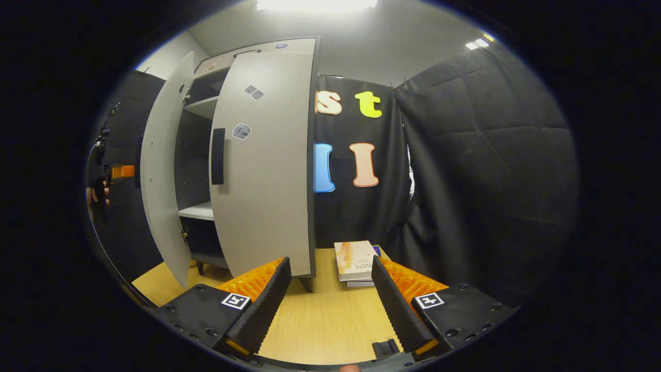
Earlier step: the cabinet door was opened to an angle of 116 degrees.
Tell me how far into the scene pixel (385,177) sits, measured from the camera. 101.9 cm
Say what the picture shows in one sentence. A gripper with black and orange jaws faces a pale cabinet with an open door, some books and a black curtain with colourful letters on it.
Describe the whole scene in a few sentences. A pale cabinet with one door standing open sits on a light wooden surface, with shelves visible inside it. Black fabric hangs behind and to the right, decorated with colourful letter shapes, and a small stack of books lies in front of it. The black and orange jaws of a gripper reach in from the bottom of the view.
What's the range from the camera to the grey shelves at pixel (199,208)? 49.1 cm
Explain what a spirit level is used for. A spirit level is used to check whether a surface is perfectly horizontal or vertical.
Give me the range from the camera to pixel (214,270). 53.9 cm
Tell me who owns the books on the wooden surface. I can't tell who owns the books from a photo.
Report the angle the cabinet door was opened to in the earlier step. The cabinet door was opened to 116 degrees.
